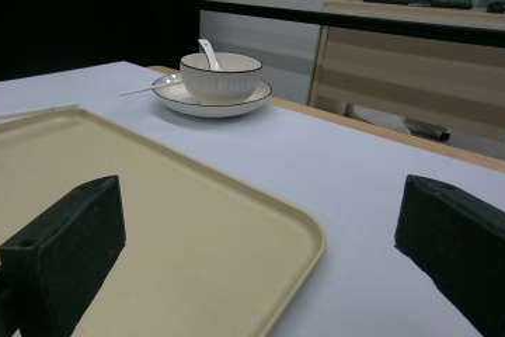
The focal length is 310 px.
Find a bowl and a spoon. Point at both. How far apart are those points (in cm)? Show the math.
Bowl: at (225, 87), depth ≈ 39.2 cm
Spoon: at (212, 54), depth ≈ 46.2 cm
Gap in the image plane ≈ 7.3 cm
Depth gap = 46.2 − 39.2 = 7.0 cm
Straight-line distance = √(gap in the image plane² + depth gap²) = √(7.3² + 7.0²) = 10.1 cm
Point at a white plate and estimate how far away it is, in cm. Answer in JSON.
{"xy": [195, 110], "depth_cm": 39.8}
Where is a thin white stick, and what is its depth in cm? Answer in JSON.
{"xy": [24, 113], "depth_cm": 37.4}
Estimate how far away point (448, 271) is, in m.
0.078
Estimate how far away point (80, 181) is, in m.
0.283
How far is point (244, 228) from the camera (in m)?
0.240
